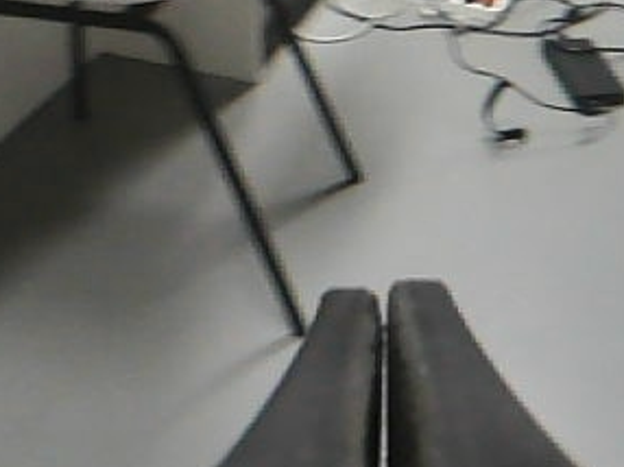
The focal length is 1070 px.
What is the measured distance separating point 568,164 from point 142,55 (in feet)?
2.65

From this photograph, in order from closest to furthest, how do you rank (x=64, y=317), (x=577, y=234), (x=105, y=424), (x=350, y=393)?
(x=350, y=393)
(x=105, y=424)
(x=64, y=317)
(x=577, y=234)

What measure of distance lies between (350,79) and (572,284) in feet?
2.09

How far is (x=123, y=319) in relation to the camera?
4.821ft

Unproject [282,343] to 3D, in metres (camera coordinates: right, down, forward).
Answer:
(-0.037, 0.140, 1.430)

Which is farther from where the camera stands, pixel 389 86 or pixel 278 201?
pixel 389 86

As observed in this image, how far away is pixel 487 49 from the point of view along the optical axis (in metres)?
2.03

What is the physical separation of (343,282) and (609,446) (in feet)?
1.37

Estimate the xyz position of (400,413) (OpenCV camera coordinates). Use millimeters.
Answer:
(8, 16, 103)

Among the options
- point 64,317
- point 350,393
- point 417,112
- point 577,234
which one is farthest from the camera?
point 417,112

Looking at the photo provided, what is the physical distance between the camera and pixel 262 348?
142.4 centimetres

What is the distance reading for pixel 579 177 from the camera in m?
1.70

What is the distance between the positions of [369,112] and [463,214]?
0.32 meters

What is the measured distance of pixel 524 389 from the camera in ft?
4.47

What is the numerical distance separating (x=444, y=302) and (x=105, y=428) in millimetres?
1263

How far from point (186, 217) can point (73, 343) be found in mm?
281

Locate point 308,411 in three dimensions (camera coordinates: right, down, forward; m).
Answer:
(0.000, 0.014, 0.091)

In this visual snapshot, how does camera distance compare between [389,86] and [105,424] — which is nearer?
[105,424]

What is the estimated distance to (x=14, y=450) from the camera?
1310 millimetres

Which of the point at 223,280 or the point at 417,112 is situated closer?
the point at 223,280

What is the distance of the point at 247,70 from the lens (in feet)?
6.35

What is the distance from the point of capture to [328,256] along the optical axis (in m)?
1.56

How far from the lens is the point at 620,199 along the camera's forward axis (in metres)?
1.66
